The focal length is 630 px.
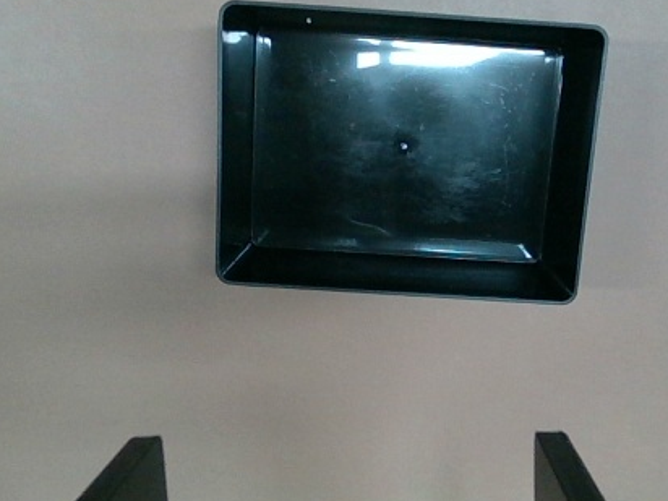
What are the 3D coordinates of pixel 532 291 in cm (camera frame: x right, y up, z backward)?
(18.5, -3.8, -57.2)

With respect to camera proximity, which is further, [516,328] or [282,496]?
[282,496]

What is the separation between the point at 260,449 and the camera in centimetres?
72.4

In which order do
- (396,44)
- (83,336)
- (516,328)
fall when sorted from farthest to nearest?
1. (83,336)
2. (516,328)
3. (396,44)

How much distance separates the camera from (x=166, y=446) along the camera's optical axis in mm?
733

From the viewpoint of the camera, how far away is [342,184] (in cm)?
64.2

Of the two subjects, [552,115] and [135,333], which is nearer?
[552,115]

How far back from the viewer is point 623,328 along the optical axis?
650 mm

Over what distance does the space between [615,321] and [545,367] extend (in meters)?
0.089

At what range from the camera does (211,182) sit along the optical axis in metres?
0.654

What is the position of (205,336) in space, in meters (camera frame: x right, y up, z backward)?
(-0.137, -0.091, -0.697)

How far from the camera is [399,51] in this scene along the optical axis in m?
0.602

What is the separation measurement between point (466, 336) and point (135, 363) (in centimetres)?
36.0

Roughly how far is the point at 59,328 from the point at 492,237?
1.554 ft

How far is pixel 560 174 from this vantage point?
1.947 ft

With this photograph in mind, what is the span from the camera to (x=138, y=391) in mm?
720

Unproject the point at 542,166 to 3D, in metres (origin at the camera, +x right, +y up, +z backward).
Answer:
(0.212, 0.086, -0.617)

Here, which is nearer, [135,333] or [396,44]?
[396,44]

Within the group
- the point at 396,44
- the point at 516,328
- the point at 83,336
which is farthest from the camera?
the point at 83,336

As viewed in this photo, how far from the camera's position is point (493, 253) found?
643 mm

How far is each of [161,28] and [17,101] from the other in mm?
166

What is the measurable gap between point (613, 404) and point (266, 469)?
1.290 feet

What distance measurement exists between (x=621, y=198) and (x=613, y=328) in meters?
0.141
